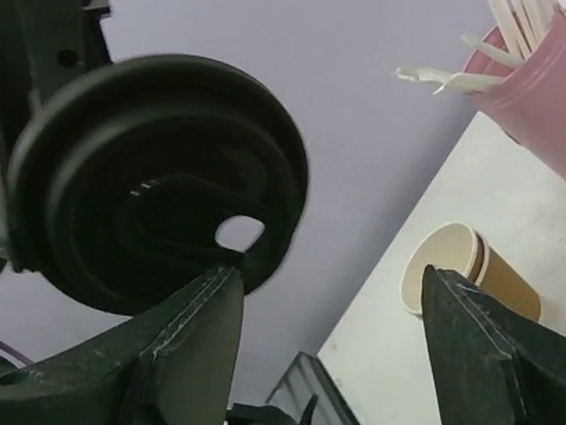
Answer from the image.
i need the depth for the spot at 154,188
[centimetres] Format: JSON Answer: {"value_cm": 15.4}
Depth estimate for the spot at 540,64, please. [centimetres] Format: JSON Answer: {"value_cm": 39.5}
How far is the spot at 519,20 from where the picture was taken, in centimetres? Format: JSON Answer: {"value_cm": 45.9}
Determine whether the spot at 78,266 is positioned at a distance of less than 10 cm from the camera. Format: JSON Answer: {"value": false}
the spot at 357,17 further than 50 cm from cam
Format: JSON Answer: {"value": true}
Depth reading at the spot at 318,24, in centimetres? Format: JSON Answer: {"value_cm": 73.5}
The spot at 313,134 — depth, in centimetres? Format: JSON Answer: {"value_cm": 75.8}
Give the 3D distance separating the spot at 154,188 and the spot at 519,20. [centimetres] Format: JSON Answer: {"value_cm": 42.5}
